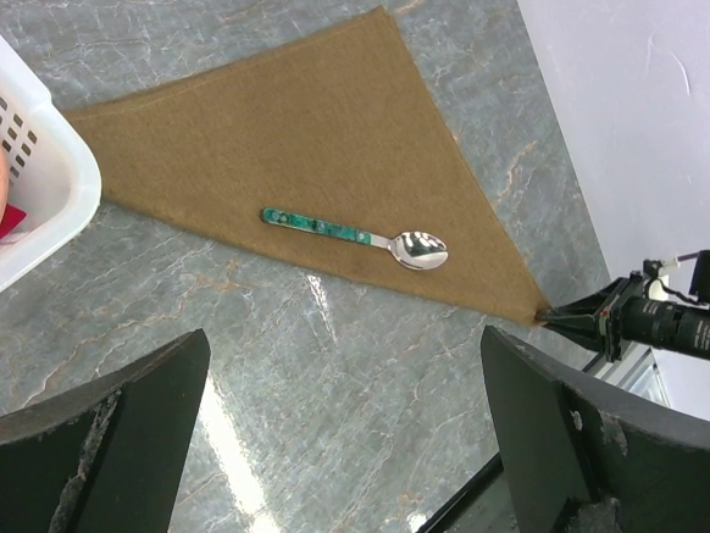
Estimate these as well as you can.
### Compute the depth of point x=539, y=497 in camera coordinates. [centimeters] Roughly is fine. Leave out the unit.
10

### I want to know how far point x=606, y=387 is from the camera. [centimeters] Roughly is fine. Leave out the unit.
10

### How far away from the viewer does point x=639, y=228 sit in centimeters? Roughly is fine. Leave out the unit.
77

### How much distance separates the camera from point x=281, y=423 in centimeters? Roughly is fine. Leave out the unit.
41

